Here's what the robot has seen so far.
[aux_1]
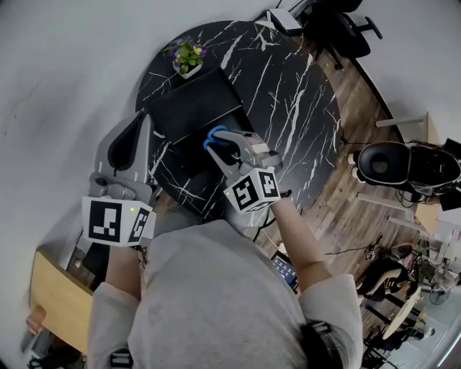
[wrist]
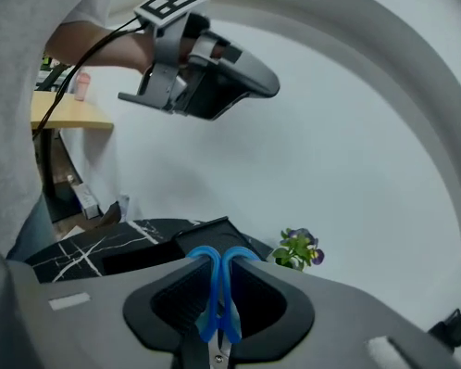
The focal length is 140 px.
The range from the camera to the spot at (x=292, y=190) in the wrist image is 40.4 cm.
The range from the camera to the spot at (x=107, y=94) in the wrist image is 59.2 cm.
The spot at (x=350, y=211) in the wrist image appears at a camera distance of 35.6 cm.
